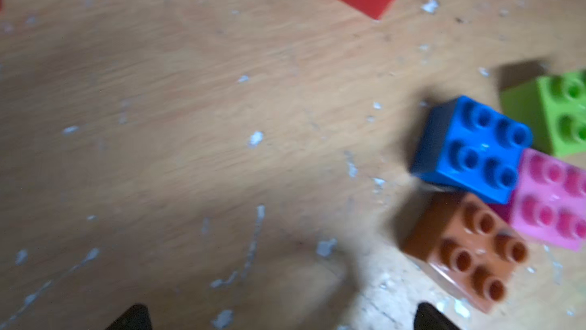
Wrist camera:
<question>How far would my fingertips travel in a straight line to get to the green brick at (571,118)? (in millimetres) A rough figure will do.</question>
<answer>About 138 mm.</answer>
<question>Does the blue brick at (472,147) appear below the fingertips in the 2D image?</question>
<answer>No.</answer>
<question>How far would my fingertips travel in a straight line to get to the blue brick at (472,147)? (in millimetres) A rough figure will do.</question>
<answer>About 93 mm.</answer>
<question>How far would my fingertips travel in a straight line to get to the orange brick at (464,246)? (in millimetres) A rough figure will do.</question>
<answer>About 75 mm.</answer>
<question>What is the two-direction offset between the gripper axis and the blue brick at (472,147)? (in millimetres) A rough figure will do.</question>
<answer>74 mm right, 47 mm up.</answer>
